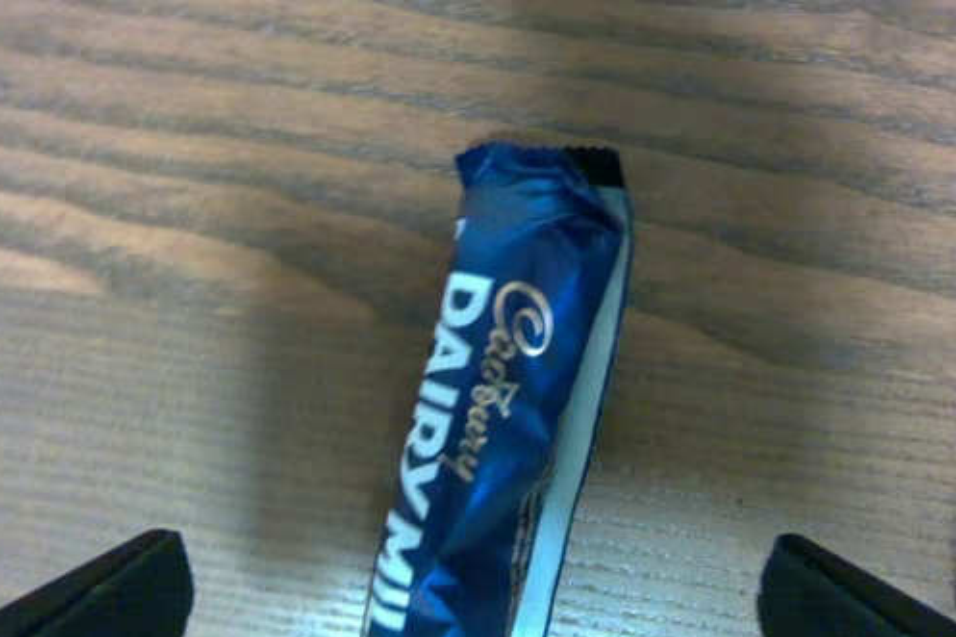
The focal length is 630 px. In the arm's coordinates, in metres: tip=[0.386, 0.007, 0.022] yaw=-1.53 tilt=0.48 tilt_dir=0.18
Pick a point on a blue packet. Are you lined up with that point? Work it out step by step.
Blue packet: at (531, 305)
Spot straight below the gripper: (467, 556)
Offset right in the image ≈ 0.011 m
Offset up in the image ≈ 0.041 m
Image right, in the arm's axes = (cos(yaw), sin(yaw)) = (cos(-1.53), sin(-1.53)) = (0.041, -0.999)
Image up, in the arm's axes = (-sin(yaw), cos(yaw)) = (0.999, 0.041)
Move = offset right × image right + offset up × image up = 0.011 × (0.041, -0.999) + 0.041 × (0.999, 0.041) = (0.041, -0.009) m
Target = tip + move = (0.386, 0.007) + (0.041, -0.009) = (0.427, -0.002) m
Distance to move = √(0.041² + (-0.009)²) = 0.042 m
Lined up (within 0.02 m)? 0.042 ≥ 0.02, so no
